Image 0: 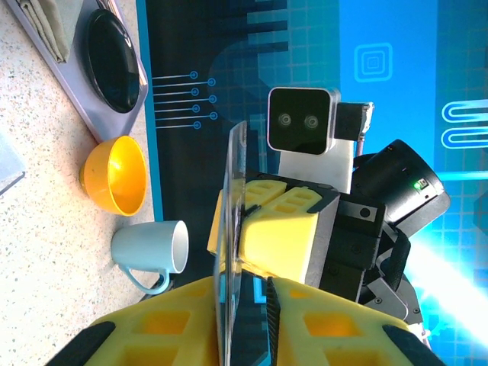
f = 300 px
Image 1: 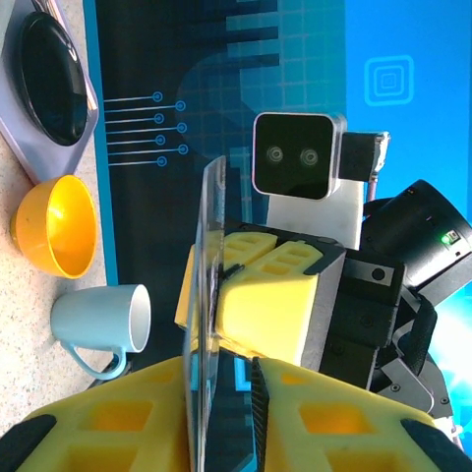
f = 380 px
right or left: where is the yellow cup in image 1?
left
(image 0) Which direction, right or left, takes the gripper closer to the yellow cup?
left
